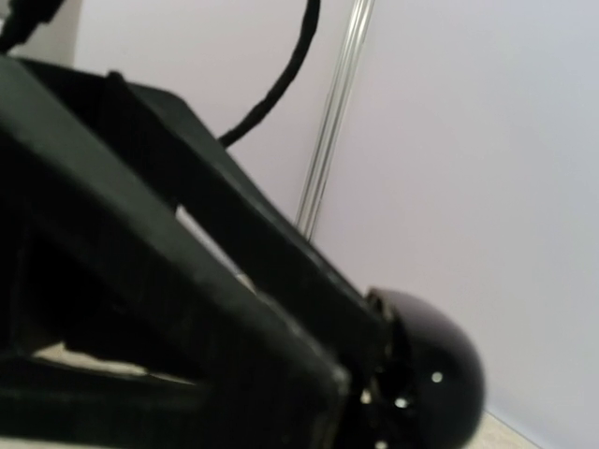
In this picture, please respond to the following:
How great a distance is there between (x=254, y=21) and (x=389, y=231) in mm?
454

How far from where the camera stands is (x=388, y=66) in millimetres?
883

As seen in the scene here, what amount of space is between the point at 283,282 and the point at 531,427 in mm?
699

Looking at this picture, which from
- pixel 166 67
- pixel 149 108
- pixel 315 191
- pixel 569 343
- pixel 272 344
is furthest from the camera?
pixel 315 191

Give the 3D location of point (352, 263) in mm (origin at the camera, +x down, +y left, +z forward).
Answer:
(76, -114, 936)

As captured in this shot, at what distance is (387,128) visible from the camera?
881 millimetres

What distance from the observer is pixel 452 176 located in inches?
30.07

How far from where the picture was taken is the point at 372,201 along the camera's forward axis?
904 mm

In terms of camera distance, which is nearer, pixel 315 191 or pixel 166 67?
pixel 166 67

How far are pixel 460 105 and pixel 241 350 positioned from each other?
782 millimetres

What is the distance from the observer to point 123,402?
6.1 centimetres

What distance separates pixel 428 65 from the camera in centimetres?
80.9

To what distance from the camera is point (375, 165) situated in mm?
902

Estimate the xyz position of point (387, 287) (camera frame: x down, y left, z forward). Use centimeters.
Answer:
(11.5, -16.9, 86.2)

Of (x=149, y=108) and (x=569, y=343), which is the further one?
(x=569, y=343)

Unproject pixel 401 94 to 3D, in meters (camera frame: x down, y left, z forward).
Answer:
(-0.241, -0.197, 0.859)

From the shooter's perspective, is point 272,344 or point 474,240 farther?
point 474,240

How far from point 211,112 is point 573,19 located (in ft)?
1.992

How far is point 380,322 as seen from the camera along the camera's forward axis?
3.12 inches

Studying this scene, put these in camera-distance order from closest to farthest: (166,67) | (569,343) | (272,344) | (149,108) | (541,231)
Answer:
(272,344), (149,108), (569,343), (541,231), (166,67)

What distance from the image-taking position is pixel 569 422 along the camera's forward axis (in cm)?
57.8

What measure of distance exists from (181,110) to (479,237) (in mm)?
689
